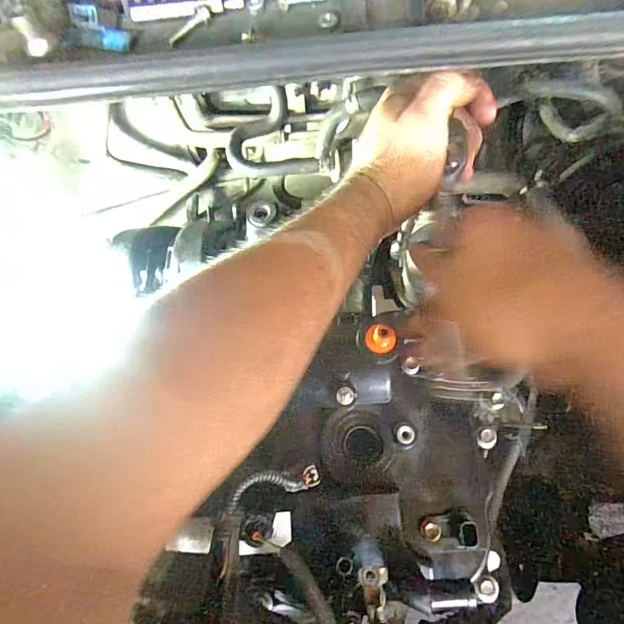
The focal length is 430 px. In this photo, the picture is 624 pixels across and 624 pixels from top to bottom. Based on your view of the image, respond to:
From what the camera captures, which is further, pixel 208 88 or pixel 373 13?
pixel 208 88

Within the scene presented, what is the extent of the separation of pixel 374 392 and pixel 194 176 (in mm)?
440

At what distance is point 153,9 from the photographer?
0.944 ft

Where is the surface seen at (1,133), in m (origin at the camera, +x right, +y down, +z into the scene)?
(-0.374, -0.215, 0.524)

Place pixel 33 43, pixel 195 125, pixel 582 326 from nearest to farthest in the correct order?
1. pixel 582 326
2. pixel 33 43
3. pixel 195 125

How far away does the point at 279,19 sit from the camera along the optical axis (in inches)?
11.36

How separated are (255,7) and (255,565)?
0.365 meters

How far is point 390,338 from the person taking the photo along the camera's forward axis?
309 mm

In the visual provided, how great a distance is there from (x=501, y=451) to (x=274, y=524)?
21.9 centimetres

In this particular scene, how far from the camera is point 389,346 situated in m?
0.308

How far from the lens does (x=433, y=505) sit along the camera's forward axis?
30.3 centimetres

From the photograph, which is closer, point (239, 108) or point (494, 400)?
point (494, 400)

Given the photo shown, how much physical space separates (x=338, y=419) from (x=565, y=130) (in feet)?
1.136

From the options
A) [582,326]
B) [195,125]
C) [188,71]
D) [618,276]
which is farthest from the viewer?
[195,125]

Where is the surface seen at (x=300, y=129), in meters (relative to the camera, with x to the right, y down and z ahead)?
(-0.014, -0.224, 0.532)

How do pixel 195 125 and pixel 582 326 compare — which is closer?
pixel 582 326

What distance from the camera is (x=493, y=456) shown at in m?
0.388

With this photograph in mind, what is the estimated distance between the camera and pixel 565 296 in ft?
0.544

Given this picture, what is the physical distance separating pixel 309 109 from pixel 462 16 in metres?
0.288

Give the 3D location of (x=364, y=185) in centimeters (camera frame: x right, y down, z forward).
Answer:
(3.2, -7.7, 26.4)

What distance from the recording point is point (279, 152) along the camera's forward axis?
0.646 meters

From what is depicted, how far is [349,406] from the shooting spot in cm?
31.2

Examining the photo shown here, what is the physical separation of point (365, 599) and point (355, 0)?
0.373 m
